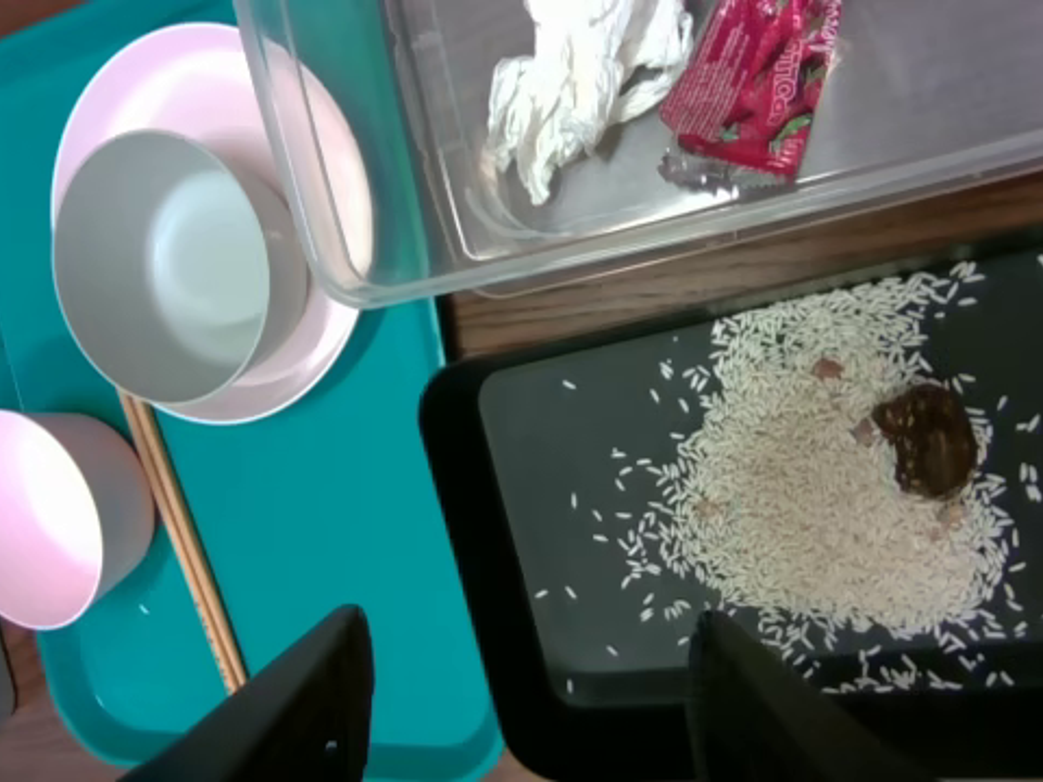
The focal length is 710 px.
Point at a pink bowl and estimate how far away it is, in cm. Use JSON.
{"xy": [46, 518], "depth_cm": 41.2}
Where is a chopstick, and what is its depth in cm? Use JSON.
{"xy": [153, 452], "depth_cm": 38.6}
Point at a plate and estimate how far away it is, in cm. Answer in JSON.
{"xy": [172, 85], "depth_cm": 33.7}
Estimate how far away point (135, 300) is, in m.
0.360
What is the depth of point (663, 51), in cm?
25.4
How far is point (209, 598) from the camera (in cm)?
39.0
